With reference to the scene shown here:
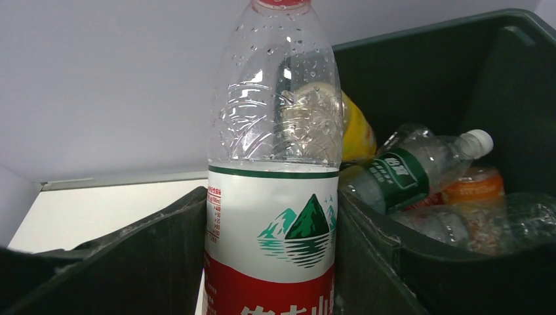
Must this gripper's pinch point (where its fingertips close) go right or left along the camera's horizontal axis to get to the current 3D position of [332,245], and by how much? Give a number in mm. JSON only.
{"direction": "right", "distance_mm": 24}

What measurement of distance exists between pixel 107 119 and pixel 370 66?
54.8cm

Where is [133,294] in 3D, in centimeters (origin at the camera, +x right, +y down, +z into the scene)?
(-3.4, 3.3, 6.6)

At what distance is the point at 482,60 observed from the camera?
0.326 m

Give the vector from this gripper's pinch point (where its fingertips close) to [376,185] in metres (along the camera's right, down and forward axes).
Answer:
(0.101, 0.010, 0.129)

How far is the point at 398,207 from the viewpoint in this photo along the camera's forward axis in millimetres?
288

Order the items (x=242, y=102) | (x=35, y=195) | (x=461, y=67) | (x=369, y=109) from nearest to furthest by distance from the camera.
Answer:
1. (x=242, y=102)
2. (x=461, y=67)
3. (x=369, y=109)
4. (x=35, y=195)

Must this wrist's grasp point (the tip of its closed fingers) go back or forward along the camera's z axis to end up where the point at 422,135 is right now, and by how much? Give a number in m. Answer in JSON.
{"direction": "forward", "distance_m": 0.199}

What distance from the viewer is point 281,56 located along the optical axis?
0.116 metres

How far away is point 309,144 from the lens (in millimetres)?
110

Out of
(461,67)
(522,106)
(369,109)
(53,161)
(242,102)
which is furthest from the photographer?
(53,161)

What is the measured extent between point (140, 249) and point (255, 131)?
0.057 metres

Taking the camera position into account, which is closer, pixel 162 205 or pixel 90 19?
pixel 90 19

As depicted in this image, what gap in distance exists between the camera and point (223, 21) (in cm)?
40.6

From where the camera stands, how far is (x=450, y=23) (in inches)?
12.23

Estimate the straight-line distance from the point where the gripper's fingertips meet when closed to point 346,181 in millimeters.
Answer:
155

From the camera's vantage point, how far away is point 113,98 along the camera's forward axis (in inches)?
21.86

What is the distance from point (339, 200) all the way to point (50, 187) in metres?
1.011

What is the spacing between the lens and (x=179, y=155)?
2.294 feet

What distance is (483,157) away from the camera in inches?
13.57

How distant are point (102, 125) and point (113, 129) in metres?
0.022

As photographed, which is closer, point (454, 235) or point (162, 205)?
point (454, 235)

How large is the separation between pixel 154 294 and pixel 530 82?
0.344 meters

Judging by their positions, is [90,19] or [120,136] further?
[120,136]

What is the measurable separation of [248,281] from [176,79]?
1.578 feet

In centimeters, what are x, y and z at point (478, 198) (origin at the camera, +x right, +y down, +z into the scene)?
(23.0, 4.8, 31.9)

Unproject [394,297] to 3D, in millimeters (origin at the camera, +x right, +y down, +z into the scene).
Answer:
(29, 34, 68)
